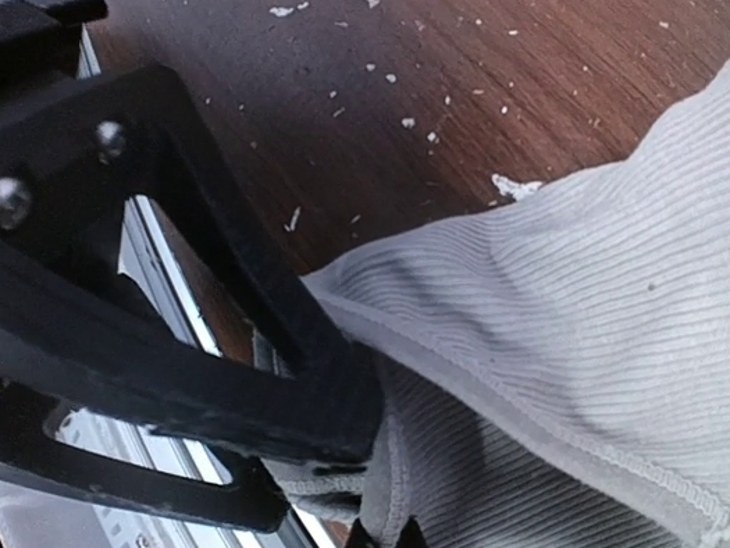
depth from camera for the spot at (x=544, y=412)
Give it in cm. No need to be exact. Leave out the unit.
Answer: 8
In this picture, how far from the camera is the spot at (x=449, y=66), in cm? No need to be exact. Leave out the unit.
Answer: 11
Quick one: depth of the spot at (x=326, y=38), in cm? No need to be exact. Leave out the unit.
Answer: 13
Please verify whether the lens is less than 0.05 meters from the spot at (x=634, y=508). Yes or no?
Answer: no
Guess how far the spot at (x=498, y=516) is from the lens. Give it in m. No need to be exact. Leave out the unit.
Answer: 0.09
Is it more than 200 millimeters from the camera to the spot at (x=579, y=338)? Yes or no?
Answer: no
